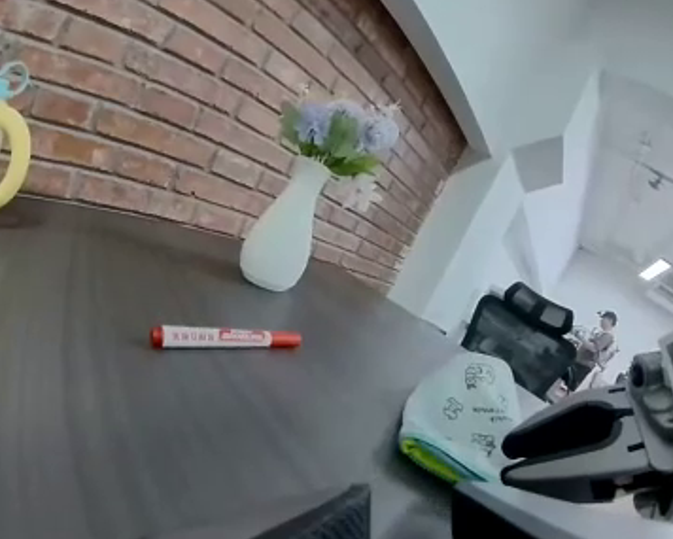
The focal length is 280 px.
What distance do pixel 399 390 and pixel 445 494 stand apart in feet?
0.484

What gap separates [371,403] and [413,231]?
1018 millimetres

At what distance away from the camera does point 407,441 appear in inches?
7.44

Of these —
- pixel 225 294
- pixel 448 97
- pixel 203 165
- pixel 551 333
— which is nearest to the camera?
pixel 225 294

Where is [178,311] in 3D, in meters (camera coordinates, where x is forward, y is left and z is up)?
(0.283, 0.159, -0.035)

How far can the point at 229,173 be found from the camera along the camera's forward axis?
0.646 meters

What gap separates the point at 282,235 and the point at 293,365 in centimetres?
22.9

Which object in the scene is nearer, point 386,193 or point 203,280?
point 203,280

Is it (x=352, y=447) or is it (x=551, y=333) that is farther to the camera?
(x=551, y=333)

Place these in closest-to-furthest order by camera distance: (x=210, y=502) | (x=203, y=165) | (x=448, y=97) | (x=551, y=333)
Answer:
(x=210, y=502) → (x=203, y=165) → (x=448, y=97) → (x=551, y=333)

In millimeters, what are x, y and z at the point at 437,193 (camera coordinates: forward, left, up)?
(1180, -410, 333)

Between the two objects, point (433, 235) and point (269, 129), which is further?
point (433, 235)

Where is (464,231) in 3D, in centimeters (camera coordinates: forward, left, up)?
(108.2, -49.4, 16.8)

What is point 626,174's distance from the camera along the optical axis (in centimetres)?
231.5

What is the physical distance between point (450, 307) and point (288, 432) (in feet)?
4.137

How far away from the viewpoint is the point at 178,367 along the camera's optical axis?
202mm

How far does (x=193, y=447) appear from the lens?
0.459ft

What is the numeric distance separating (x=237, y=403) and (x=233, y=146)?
22.98 inches

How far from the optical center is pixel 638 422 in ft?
0.319

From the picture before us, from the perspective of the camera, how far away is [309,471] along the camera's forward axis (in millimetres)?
150

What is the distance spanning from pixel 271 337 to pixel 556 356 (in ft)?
4.143

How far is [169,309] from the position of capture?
0.911ft

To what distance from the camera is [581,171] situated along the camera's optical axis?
220.4cm
